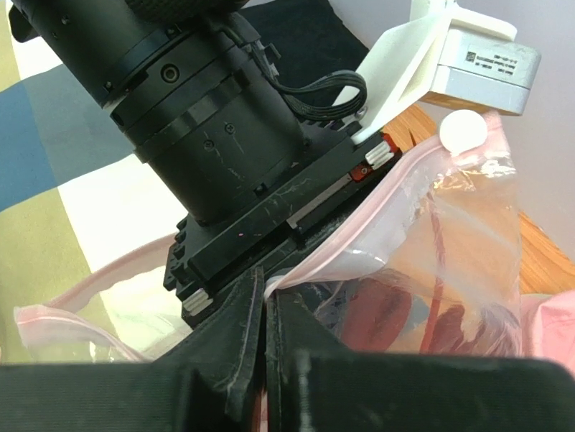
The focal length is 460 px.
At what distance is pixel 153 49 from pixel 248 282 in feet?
0.260

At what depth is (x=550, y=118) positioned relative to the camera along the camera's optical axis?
1.870 ft

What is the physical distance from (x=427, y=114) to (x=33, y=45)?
556 millimetres

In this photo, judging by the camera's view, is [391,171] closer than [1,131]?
Yes

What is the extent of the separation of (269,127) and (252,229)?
3.6 centimetres

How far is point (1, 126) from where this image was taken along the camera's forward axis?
47.4 centimetres

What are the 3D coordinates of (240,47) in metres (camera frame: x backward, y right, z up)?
(-0.159, -0.016, 0.058)

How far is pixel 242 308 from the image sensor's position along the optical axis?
109 millimetres

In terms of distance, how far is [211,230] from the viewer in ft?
0.542

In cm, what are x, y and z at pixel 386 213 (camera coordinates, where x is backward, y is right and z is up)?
(-15.6, 3.3, 0.1)

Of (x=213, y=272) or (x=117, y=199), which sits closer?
(x=213, y=272)

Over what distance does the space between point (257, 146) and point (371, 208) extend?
0.144ft

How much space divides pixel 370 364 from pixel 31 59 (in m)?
0.603

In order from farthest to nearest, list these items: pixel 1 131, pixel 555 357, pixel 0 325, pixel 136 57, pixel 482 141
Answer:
pixel 1 131 → pixel 555 357 → pixel 0 325 → pixel 482 141 → pixel 136 57

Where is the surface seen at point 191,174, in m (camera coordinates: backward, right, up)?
(-0.160, -0.034, 0.014)

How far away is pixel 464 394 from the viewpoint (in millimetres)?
33

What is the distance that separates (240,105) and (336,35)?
0.668 m

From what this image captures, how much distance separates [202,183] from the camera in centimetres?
16.1

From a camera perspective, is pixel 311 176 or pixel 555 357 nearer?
pixel 311 176

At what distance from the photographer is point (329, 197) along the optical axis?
0.164m

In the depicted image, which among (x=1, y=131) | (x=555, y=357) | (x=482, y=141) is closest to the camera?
(x=482, y=141)

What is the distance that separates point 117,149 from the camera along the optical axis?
0.450 metres

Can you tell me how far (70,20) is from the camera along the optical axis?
0.143m
